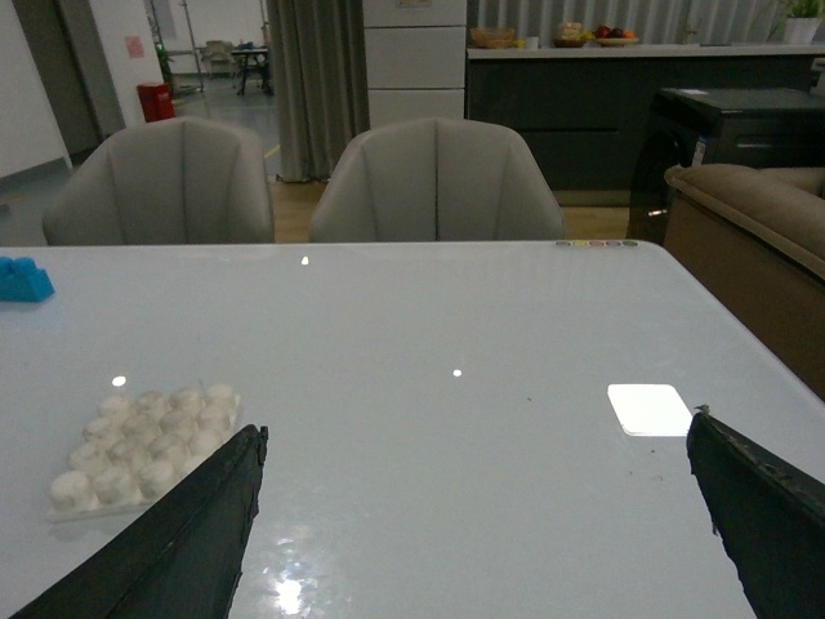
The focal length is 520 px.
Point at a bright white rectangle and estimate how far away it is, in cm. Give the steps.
Location: (649, 409)
Edges: (615, 410), (689, 410)
Size in pixels = 689 - 615 = 74 px
Actual size: about 7.4 cm
Depth = focal length * actual size / size in pixels = 520 * 7.4 / 74 = 52.0 cm
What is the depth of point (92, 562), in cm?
6.6
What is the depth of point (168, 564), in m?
0.068
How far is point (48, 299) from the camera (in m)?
0.716
